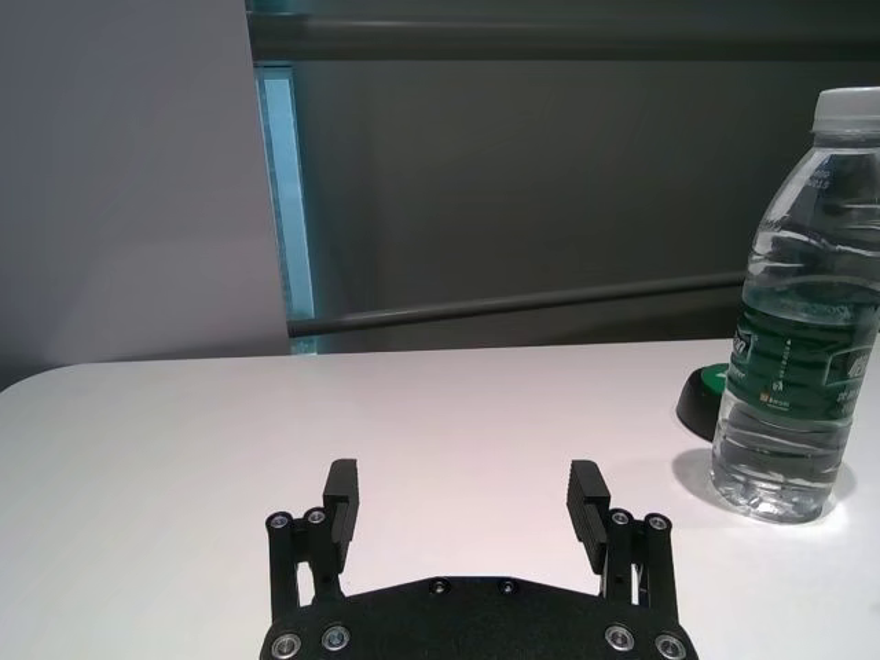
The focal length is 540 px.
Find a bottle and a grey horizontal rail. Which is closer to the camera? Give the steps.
Bottle: pixel (807, 323), depth ≈ 25.9 cm
Grey horizontal rail: pixel (679, 285), depth ≈ 83.0 cm
Comparison: 25.9 < 83.0
Closer to the camera: bottle
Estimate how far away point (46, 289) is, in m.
0.488
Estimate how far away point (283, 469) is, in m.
0.353
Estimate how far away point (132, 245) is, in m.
0.491
